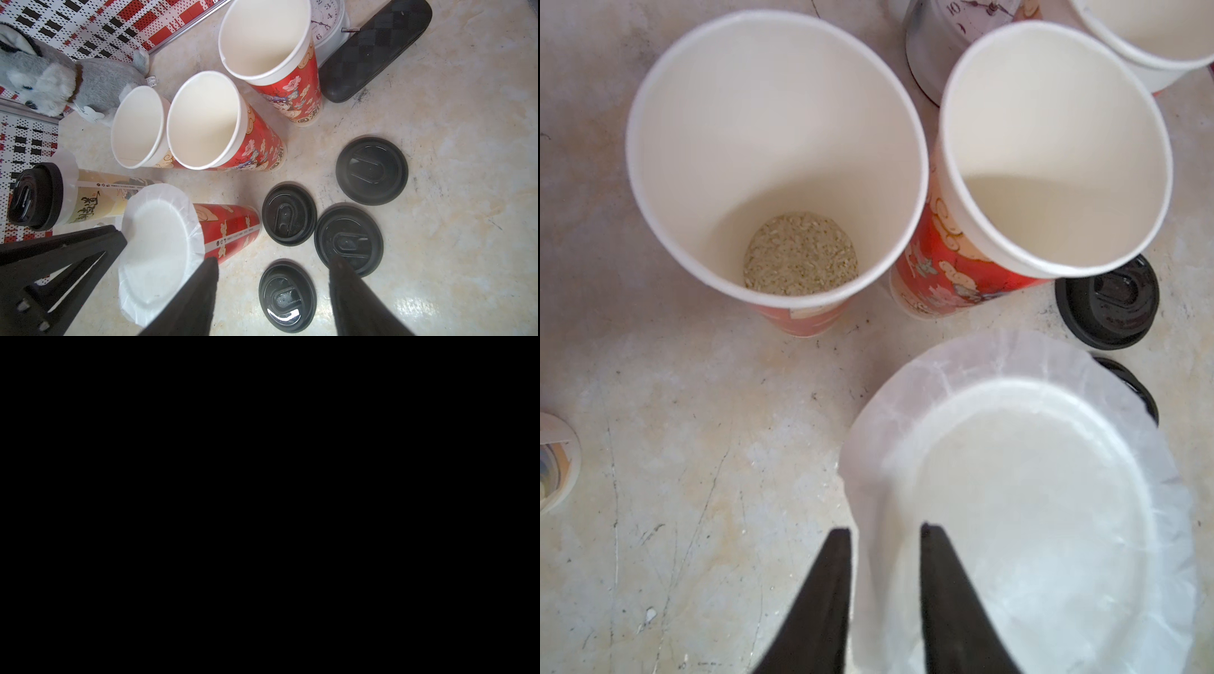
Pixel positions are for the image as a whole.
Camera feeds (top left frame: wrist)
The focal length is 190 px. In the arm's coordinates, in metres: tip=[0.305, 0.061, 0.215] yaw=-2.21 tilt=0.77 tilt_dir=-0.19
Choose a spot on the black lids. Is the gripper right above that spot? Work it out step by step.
Black lids: pixel (371, 171)
Going straight down, the gripper lands at: (323, 232)
Error right in the image ≈ 0.066 m
Error up in the image ≈ 0.077 m
Image right, in the arm's axes = (cos(yaw), sin(yaw)) = (cos(-2.21), sin(-2.21)) = (-0.597, -0.803)
Image up, in the arm's axes = (-sin(yaw), cos(yaw)) = (0.803, -0.597)
Move = error right × image right + error up × image up = 0.066 × (-0.597, -0.803) + 0.077 × (0.803, -0.597) = (0.022, -0.099) m
Target = tip + move = (0.305, 0.061) + (0.022, -0.099) = (0.327, -0.038) m
Distance to move = √(0.022² + (-0.099)²) = 0.101 m
Lined up (within 0.02 m)? 0.101 ≥ 0.02, so no
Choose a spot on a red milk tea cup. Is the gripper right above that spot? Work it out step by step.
Red milk tea cup: pixel (230, 229)
Going straight down, the gripper lands at: (323, 232)
Error right in the image ≈ -0.098 m
Error up in the image ≈ 0.007 m
Image right, in the arm's axes = (cos(yaw), sin(yaw)) = (cos(-2.21), sin(-2.21)) = (-0.597, -0.803)
Image up, in the arm's axes = (-sin(yaw), cos(yaw)) = (0.803, -0.597)
Move = error right × image right + error up × image up = -0.098 × (-0.597, -0.803) + 0.007 × (0.803, -0.597) = (0.064, 0.075) m
Target = tip + move = (0.305, 0.061) + (0.064, 0.075) = (0.369, 0.136) m
Distance to move = √(0.064² + 0.075²) = 0.099 m
Lined up (within 0.02 m)? 0.099 ≥ 0.02, so no
